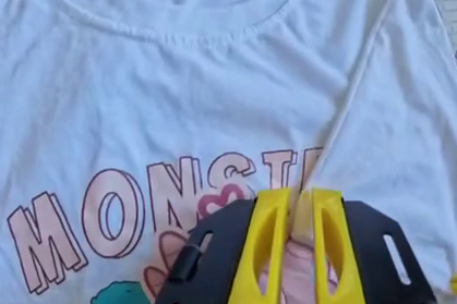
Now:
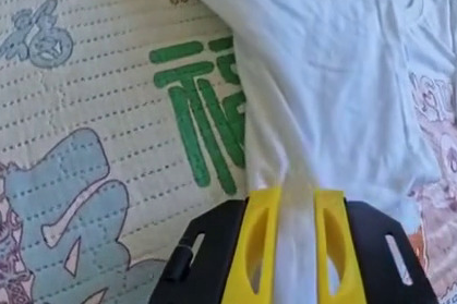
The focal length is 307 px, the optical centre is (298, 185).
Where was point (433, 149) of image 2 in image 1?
hidden
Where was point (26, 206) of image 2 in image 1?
out of view
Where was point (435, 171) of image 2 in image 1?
out of view
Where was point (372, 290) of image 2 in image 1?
on the gripper
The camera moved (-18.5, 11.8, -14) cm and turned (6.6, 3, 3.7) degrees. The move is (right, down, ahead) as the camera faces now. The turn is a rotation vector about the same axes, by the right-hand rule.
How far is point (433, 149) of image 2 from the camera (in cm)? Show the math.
Same point in image 1: hidden, so can't triangulate
Estimated depth ≈ 28.5 cm
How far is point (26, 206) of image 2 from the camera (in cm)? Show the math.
Same point in image 1: out of view, so can't triangulate
Estimated depth ≈ 12.5 cm
